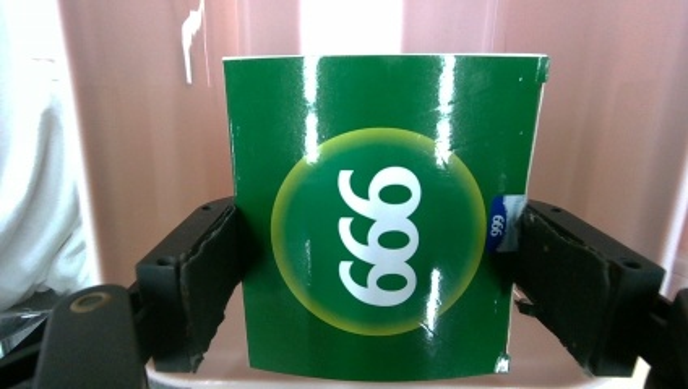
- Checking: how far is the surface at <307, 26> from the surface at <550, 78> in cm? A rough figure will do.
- 14 centimeters
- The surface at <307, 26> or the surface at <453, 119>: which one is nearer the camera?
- the surface at <453, 119>
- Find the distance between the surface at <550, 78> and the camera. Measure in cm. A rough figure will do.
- 20 centimeters
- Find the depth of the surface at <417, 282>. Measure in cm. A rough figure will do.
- 9 centimeters
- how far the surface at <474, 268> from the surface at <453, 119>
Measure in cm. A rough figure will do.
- 4 centimeters
